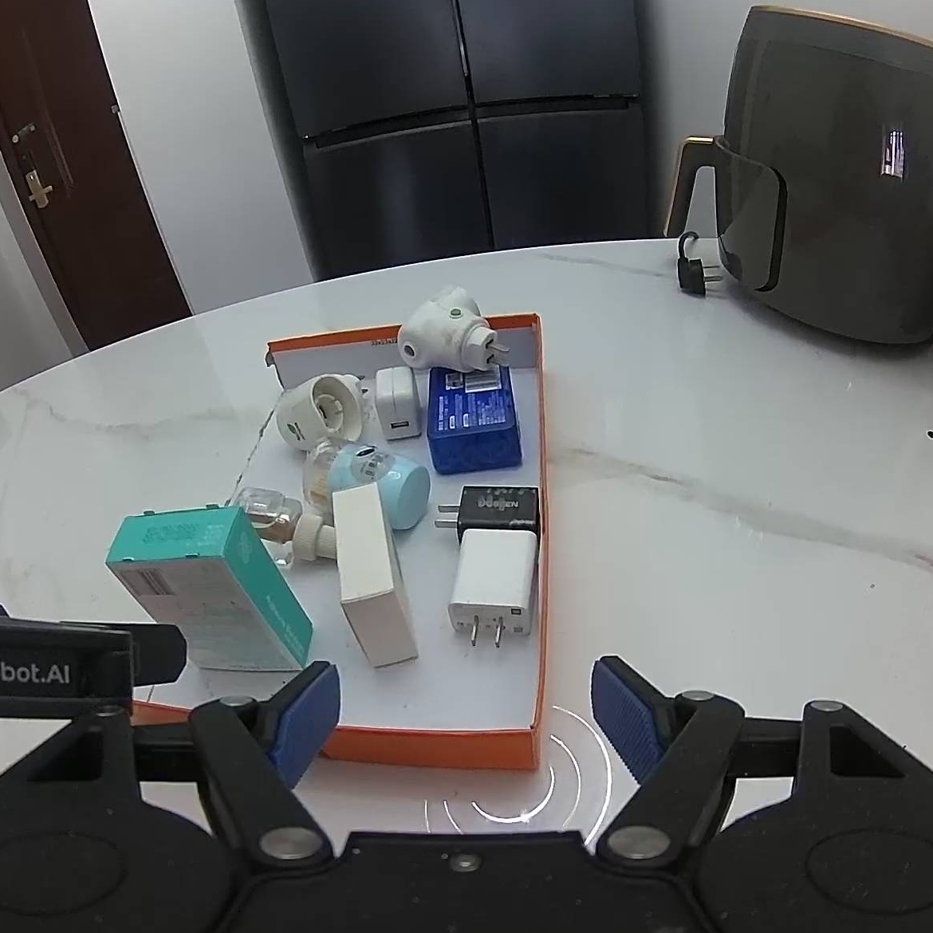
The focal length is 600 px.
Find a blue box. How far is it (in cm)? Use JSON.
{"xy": [472, 416], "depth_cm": 38.0}
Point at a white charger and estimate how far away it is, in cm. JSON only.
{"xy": [494, 583], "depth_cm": 30.0}
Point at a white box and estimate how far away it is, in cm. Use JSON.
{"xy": [372, 574], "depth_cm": 27.0}
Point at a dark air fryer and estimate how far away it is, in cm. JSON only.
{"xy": [852, 175], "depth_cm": 33.2}
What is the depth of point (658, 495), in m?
0.360
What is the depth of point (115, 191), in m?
1.810
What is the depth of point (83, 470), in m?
0.489
